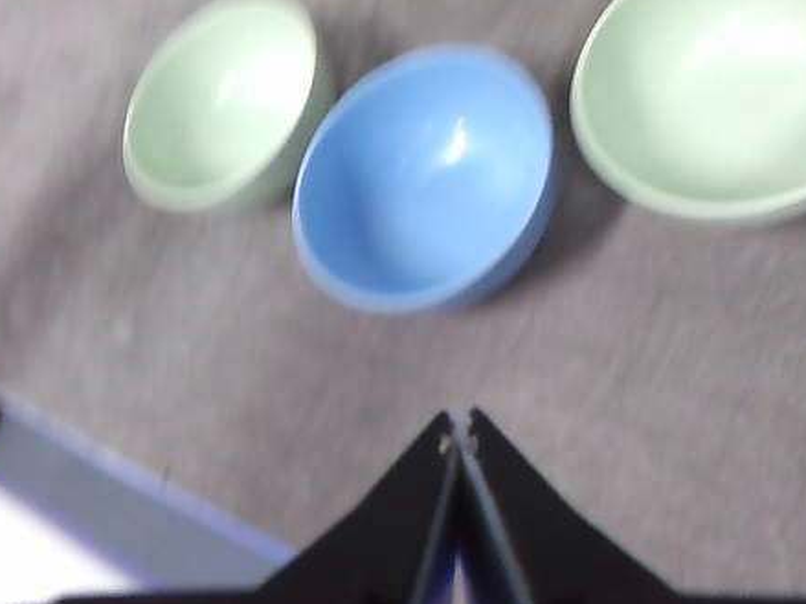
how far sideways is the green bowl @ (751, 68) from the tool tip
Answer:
5.4 inches to the right
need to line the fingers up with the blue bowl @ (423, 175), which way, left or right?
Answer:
left
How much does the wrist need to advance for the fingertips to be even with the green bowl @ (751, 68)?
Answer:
11.1 inches
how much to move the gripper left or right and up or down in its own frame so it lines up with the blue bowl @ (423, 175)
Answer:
0.8 inches to the left, 1.7 inches down
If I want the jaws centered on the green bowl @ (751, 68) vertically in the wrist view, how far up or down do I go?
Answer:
0.8 inches up
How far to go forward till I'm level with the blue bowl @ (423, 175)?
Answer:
13.1 inches
